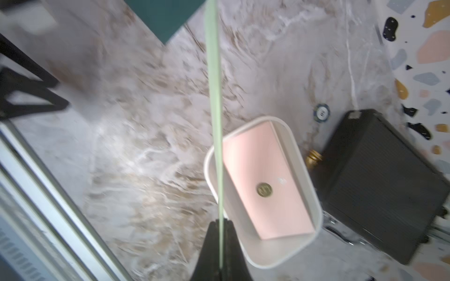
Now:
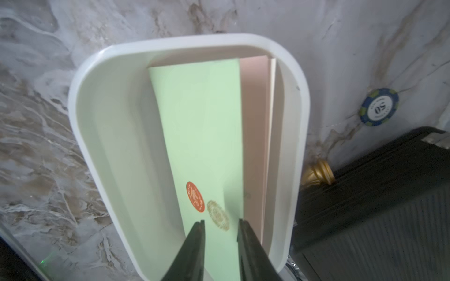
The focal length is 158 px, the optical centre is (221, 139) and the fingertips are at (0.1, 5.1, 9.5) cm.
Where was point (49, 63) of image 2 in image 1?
[166, 164]
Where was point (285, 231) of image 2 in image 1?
[311, 192]
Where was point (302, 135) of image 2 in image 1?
[294, 142]
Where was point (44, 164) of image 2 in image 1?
[165, 224]
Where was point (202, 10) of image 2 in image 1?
[228, 112]
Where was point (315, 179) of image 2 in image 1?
[314, 161]
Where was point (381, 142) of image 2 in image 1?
[334, 127]
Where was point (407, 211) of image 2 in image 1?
[359, 152]
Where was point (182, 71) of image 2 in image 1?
[239, 139]
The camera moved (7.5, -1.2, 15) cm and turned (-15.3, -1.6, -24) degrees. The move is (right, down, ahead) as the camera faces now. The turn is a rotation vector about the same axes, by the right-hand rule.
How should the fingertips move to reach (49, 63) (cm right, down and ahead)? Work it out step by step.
Same point in image 1: (166, 164)
Lens distortion: small
Corrected for the turn = (166, 164) rotated by (15.3, 1.6, 24) degrees = (174, 99)
Shift in x = 174 − 49 = 125 px
Pixels from centre = 174 − 221 = -47 px
Depth = (focal length × move right − pixels from centre × move ahead) ÷ shift = (158 × 7.5 − (-47) × 15) ÷ 125 = (1185 − (-705)) ÷ 125 = 1890 ÷ 125 = 15.1 cm
Right of the camera ≈ -16.5 cm
Down from the camera ≈ -6.8 cm
Offset = (right, down, depth) − fingertips = (-16.5, -6.8, 15.1) − (0.1, 5.1, 9.5) = (-16.6, -11.9, 5.6) cm
Between the fingers? no
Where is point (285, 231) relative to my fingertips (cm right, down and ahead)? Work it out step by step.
Same point in image 1: (311, 192)
Lens distortion: small
Corrected for the turn = (311, 192) rotated by (15.3, 1.6, 24) degrees = (290, 180)
Shift in y = 180 − 231 = -51 px
Pixels from centre = 180 − 139 = 41 px
Depth = (focal length × move down − pixels from centre × move ahead) ÷ shift = (158 × (-1.2) − 41 × 15) ÷ (-51) = (-189.6 − 615) ÷ (-51) = -804.6 ÷ (-51) = 15.8 cm
Right of the camera ≈ 6.4 cm
Down from the camera ≈ 8.5 cm
Offset = (right, down, depth) − fingertips = (6.4, 8.5, 15.8) − (0.1, 5.1, 9.5) = (6.3, 3.4, 6.3) cm
Between the fingers? no
